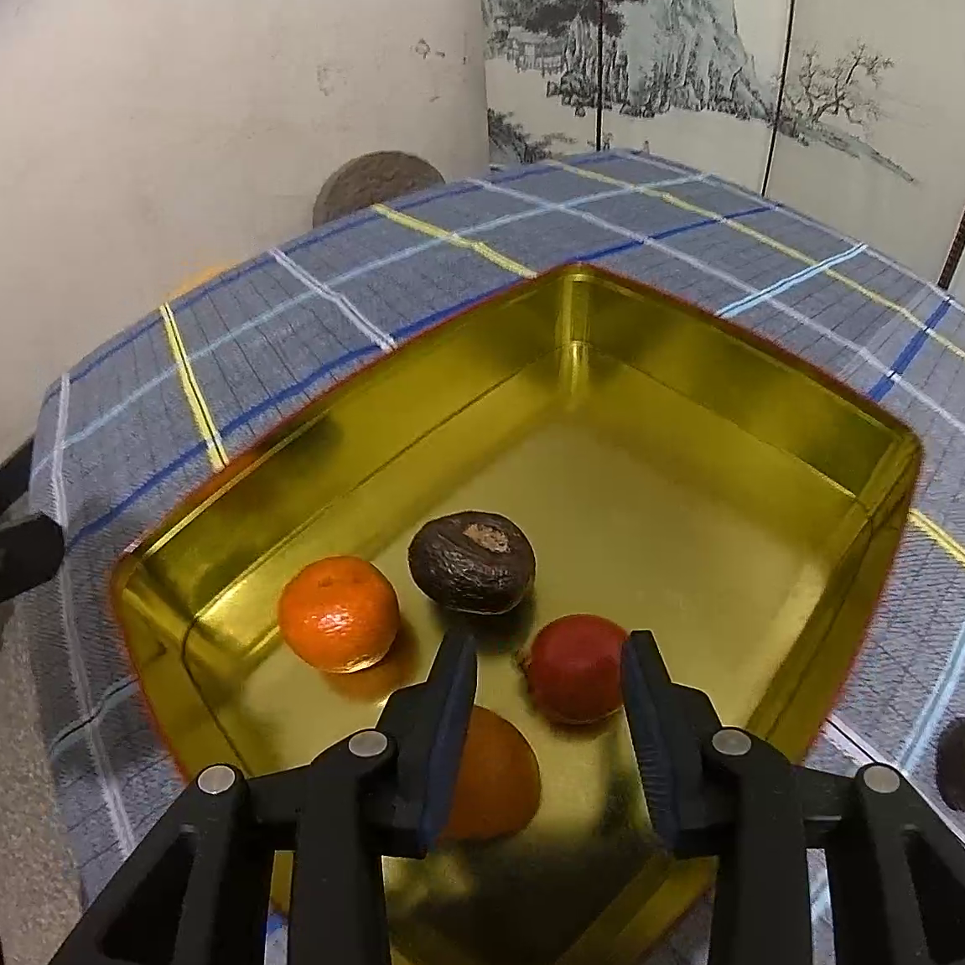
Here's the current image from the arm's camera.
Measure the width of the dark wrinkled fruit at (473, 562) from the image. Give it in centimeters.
3.9cm.
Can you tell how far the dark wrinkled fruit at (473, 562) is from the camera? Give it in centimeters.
15.2cm.
